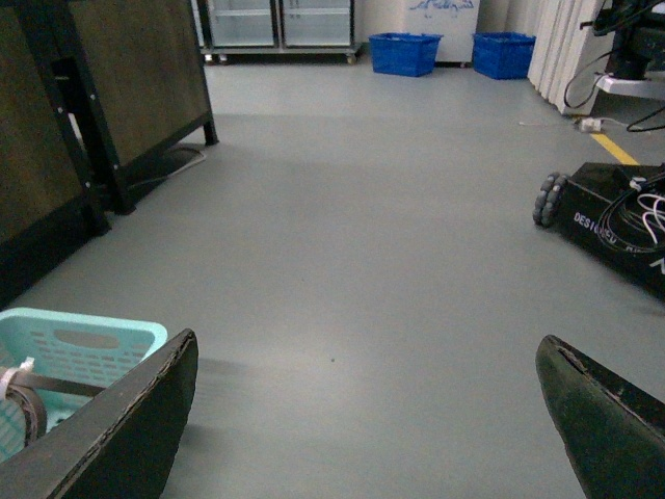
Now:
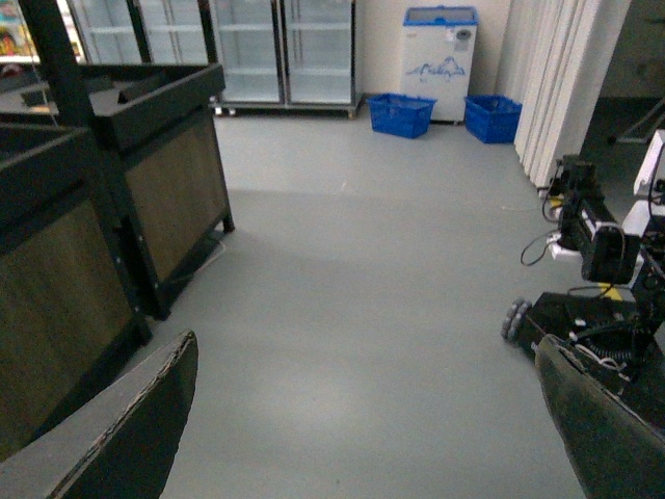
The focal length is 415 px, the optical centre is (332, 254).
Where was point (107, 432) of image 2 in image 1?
on the gripper
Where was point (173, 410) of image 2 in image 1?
on the gripper
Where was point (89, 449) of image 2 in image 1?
on the gripper
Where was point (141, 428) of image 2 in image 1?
on the gripper
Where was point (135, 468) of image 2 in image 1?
on the gripper
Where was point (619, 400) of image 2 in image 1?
on the gripper
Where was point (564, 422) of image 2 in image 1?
on the gripper
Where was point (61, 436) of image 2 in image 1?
on the gripper
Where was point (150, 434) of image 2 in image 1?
on the gripper
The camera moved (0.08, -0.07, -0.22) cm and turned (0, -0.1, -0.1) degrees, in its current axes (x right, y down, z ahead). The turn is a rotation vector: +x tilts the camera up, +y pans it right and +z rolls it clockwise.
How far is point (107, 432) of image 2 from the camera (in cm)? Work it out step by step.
Same point in image 1: it moves with the camera, so can't triangulate
Estimated depth ≈ 6.7 cm
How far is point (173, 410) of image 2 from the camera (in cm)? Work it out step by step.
Same point in image 1: it moves with the camera, so can't triangulate
Estimated depth ≈ 8.6 cm
